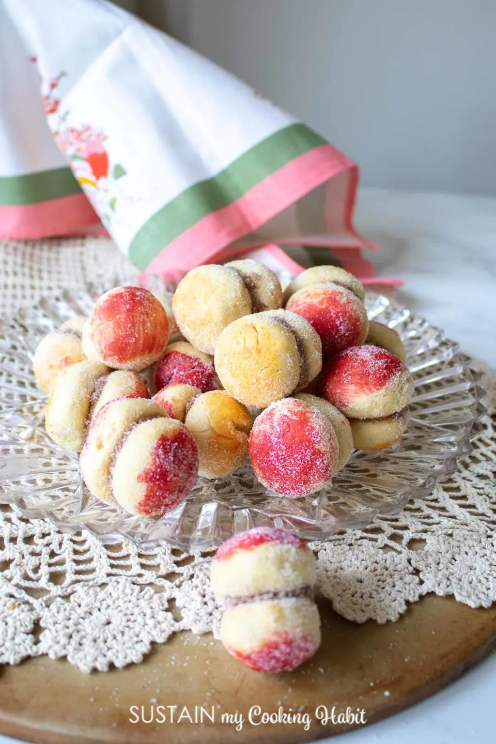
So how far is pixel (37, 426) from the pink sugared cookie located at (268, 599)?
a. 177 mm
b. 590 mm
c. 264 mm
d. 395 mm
a

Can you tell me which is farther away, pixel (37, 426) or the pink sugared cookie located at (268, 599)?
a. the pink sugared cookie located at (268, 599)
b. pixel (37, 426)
b

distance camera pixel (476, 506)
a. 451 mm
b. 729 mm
a

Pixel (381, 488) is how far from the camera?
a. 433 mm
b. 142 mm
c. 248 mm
a

